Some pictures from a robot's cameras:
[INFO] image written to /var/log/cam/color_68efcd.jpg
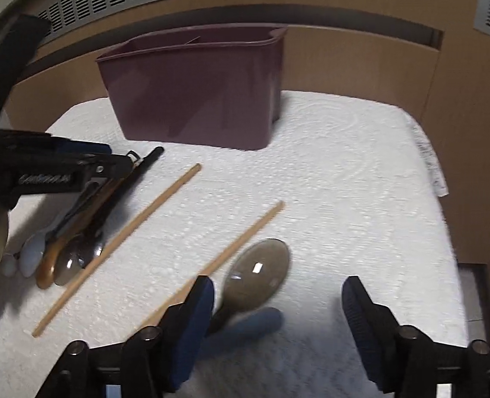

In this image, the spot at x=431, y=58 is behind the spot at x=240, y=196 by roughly 40mm.
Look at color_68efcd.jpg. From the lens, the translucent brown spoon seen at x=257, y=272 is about 159mm away.
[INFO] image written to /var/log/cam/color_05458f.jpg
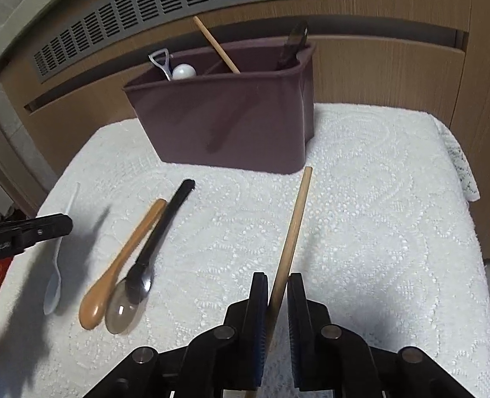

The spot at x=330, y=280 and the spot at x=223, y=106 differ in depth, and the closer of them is the spot at x=330, y=280.
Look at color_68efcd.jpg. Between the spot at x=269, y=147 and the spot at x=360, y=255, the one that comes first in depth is the spot at x=360, y=255.
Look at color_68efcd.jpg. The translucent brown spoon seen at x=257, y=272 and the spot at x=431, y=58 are 339mm apart.
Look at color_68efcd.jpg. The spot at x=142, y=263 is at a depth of 172mm.
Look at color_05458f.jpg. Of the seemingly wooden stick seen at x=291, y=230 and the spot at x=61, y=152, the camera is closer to the seemingly wooden stick seen at x=291, y=230.
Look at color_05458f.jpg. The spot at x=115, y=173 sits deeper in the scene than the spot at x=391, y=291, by 169mm.
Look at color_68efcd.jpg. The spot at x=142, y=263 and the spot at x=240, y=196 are 89mm apart.
